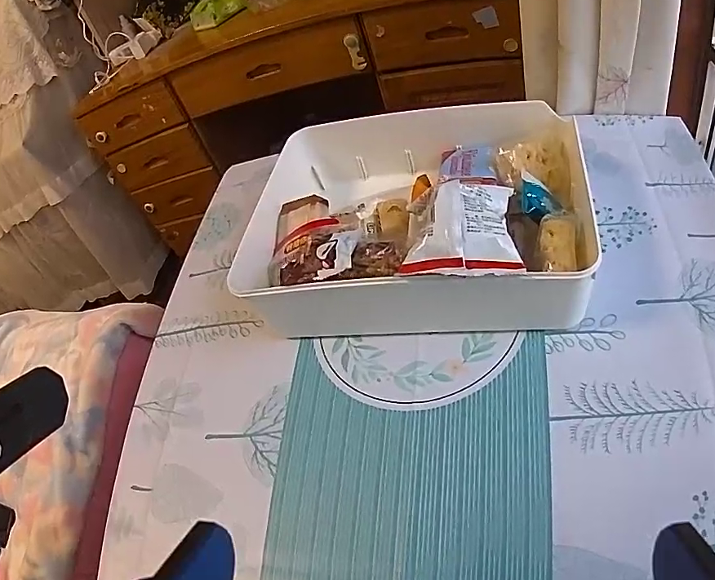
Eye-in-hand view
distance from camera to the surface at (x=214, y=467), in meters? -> 0.430 m.
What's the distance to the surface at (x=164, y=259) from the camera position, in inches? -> 66.4 in.
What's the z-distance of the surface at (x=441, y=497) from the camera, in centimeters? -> 35.0 cm.
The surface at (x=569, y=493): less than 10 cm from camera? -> No.
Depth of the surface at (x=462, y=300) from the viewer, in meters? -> 0.390 m.
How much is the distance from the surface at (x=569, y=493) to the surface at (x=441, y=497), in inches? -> 3.9 in.
